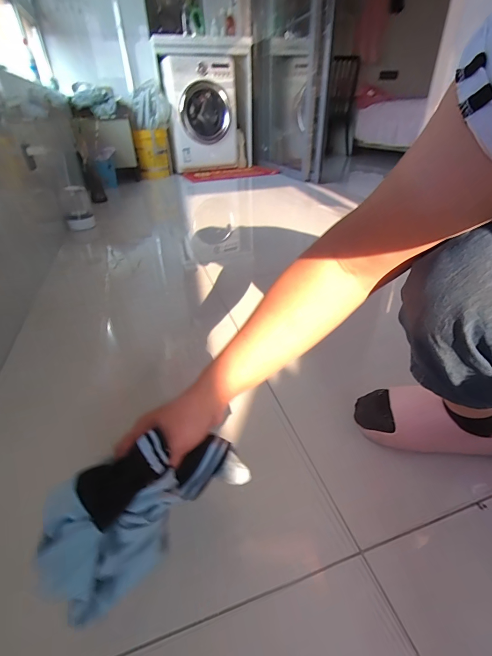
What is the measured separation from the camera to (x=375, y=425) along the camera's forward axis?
537 mm

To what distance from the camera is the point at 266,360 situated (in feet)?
1.16

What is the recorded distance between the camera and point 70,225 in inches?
60.43

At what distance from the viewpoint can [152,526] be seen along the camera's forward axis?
28.3cm

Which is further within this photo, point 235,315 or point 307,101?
point 307,101

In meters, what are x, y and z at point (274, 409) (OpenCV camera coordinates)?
(0.053, 0.149, 0.589)

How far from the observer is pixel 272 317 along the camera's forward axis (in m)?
0.34

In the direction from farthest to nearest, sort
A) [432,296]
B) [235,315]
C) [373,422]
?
[235,315], [373,422], [432,296]

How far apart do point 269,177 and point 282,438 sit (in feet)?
8.31

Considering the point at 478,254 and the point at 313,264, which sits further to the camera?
the point at 313,264

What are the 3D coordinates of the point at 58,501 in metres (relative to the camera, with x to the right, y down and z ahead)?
(-0.176, 0.162, 0.301)

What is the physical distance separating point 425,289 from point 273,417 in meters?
0.39

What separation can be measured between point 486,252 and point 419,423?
38.5 cm

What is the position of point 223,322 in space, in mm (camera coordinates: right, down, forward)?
(-57, -15, 828)

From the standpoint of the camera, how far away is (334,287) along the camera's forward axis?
329 millimetres

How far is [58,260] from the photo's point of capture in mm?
1596

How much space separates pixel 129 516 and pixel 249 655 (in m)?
0.28

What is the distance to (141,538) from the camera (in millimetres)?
277

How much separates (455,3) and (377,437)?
148.3 cm

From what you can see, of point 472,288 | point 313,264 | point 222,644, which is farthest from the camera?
point 222,644

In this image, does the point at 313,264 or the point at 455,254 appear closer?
the point at 455,254

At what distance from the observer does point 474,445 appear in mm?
513

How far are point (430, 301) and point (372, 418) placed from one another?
346 millimetres
